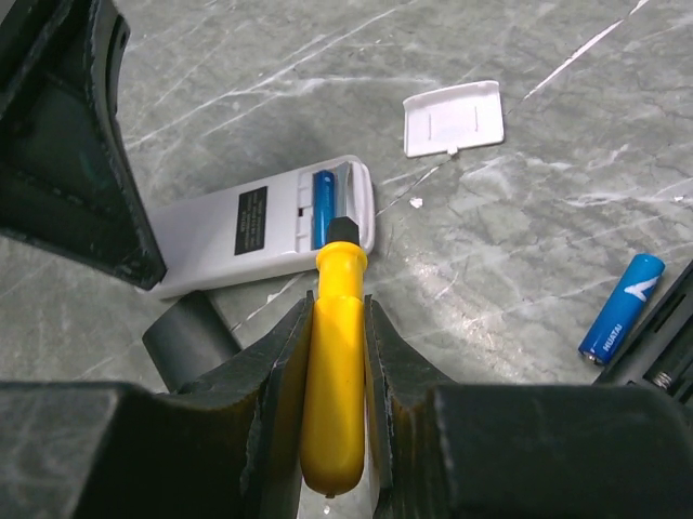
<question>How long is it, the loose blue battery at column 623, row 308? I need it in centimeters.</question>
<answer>About 4 centimeters</answer>
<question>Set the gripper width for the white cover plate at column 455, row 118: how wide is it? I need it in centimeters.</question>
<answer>About 5 centimeters</answer>
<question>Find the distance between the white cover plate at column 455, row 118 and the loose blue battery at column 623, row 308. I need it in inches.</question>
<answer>About 5 inches</answer>
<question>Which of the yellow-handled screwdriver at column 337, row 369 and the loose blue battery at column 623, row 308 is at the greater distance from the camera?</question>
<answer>The loose blue battery</answer>
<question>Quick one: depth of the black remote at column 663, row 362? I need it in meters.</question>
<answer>About 0.13 meters</answer>
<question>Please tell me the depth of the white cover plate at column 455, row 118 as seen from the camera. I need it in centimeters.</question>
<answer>About 22 centimeters</answer>
